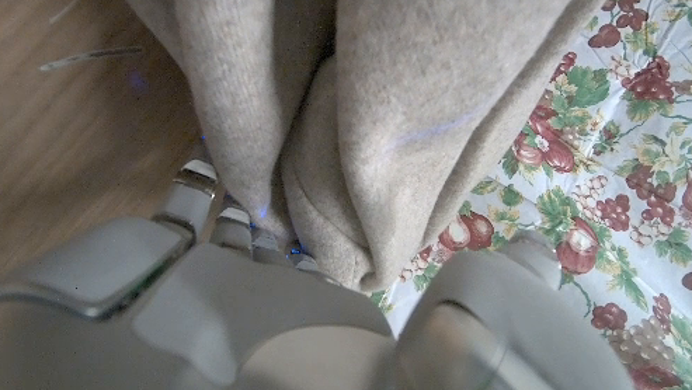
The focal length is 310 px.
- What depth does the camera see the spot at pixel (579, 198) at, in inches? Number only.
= 22.2
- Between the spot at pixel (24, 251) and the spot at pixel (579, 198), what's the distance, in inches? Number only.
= 27.7
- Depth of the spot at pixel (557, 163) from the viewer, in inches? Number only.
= 22.9
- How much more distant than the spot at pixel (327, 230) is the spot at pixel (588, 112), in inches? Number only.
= 16.8
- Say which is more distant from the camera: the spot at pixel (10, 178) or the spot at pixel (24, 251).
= spot at pixel (24, 251)
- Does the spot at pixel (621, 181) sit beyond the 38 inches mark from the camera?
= No.
